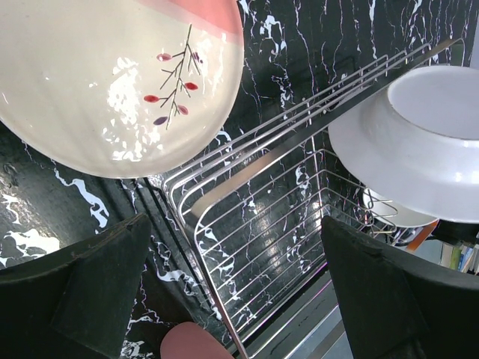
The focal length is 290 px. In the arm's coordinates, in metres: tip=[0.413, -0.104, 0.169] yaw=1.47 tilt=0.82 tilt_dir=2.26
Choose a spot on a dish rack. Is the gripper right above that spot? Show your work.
Dish rack: at (250, 202)
Where the gripper would land: (140, 161)
Error right in the picture ~ 0.137 m
Error up in the picture ~ -0.076 m
Picture right, in the arm's axes = (cos(yaw), sin(yaw)) = (cos(1.47), sin(1.47)) = (0.101, 0.995)
Picture up, in the arm's axes = (-sin(yaw), cos(yaw)) = (-0.995, 0.101)
Move = error right * picture right + error up * picture up = 0.137 * (0.101, 0.995) + (-0.076) * (-0.995, 0.101) = (0.089, 0.129) m
Target = tip + move = (0.413, -0.104) + (0.089, 0.129) = (0.502, 0.025) m
Distance to move = sqrt(0.089**2 + 0.129**2) = 0.157 m
Lined up (within 0.02 m)? 0.157 >= 0.02, so no
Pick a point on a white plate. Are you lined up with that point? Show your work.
White plate: at (420, 160)
Where the gripper would land: (140, 161)
Error right in the picture ~ 0.186 m
Error up in the picture ~ 0.008 m
Picture right, in the arm's axes = (cos(yaw), sin(yaw)) = (cos(1.47), sin(1.47)) = (0.101, 0.995)
Picture up, in the arm's axes = (-sin(yaw), cos(yaw)) = (-0.995, 0.101)
Move = error right * picture right + error up * picture up = 0.186 * (0.101, 0.995) + 0.008 * (-0.995, 0.101) = (0.011, 0.186) m
Target = tip + move = (0.413, -0.104) + (0.011, 0.186) = (0.424, 0.082) m
Distance to move = sqrt(0.011**2 + 0.186**2) = 0.186 m
Lined up (within 0.02 m)? 0.186 >= 0.02, so no
